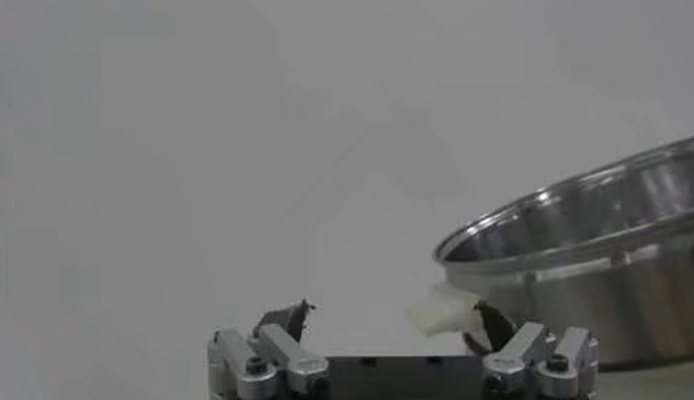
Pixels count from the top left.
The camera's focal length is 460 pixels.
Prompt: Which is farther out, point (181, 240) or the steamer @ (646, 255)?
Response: point (181, 240)

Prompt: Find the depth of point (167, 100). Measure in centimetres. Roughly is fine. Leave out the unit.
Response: 67

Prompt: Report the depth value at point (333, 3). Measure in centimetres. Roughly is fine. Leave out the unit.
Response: 67

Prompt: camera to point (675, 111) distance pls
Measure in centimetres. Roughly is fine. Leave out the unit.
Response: 66

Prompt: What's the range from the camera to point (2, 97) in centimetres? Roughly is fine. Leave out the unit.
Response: 66

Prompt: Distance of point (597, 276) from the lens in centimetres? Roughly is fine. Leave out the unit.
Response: 24

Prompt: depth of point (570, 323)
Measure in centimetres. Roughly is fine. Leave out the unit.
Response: 25

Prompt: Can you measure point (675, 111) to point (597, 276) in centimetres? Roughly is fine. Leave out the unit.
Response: 58

